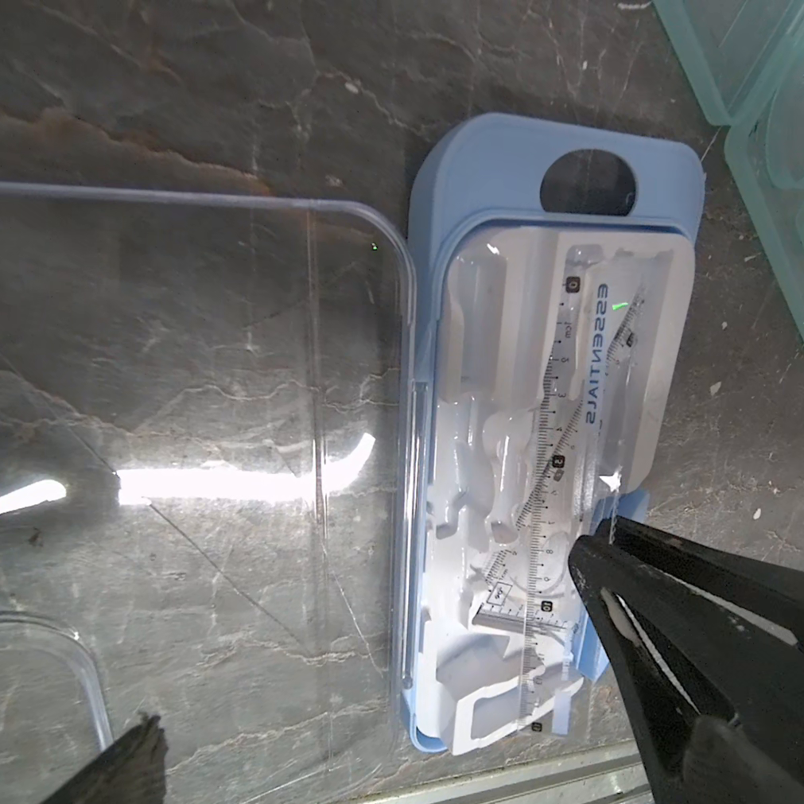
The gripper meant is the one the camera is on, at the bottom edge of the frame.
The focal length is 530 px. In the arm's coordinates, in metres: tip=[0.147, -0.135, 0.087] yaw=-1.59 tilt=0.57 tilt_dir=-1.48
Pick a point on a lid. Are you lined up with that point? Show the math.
Lid: at (138, 355)
Going straight down, the gripper lands at: (286, 550)
Error right in the picture: about -0.027 m
Error up in the picture: about 0.057 m
Picture right, in the arm's axes = (cos(yaw), sin(yaw)) = (cos(-1.59), sin(-1.59)) = (-0.019, -1.000)
Picture up, in the arm's axes = (-sin(yaw), cos(yaw)) = (1.000, -0.019)
Move = error right * picture right + error up * picture up = -0.027 * (-0.019, -1.000) + 0.057 * (1.000, -0.019) = (0.058, 0.026) m
Target = tip + move = (0.147, -0.135) + (0.058, 0.026) = (0.205, -0.109) m
Length of the move = sqrt(0.058^2 + 0.026^2) = 0.064 m
Lined up (within 0.02 m)? 0.064 >= 0.02, so no
